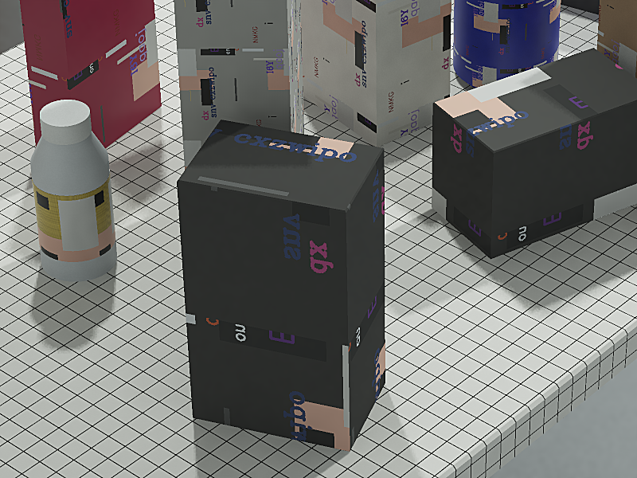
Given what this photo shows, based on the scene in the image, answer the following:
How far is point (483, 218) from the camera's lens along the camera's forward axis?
4.654 ft

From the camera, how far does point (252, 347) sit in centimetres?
126.3

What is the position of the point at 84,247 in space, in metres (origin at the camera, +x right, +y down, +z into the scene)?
(-0.142, 0.005, 1.405)

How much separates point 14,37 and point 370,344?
206.8 centimetres

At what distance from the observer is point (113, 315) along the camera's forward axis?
139.0cm

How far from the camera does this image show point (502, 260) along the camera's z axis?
4.682ft

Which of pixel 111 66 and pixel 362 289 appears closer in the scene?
pixel 362 289

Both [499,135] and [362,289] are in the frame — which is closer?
[362,289]

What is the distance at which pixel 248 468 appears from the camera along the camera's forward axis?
1.274m

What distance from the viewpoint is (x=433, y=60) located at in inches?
60.08

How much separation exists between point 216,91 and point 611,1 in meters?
0.315

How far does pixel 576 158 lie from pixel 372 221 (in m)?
0.227

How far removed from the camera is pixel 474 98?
1431 millimetres

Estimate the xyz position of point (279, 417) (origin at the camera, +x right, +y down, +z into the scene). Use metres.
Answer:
(-0.022, 0.100, 1.286)

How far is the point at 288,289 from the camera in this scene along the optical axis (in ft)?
4.038

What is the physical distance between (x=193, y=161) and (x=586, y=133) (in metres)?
0.298

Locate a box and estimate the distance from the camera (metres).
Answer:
(536, 152), 1.401 metres

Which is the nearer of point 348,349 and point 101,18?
point 348,349
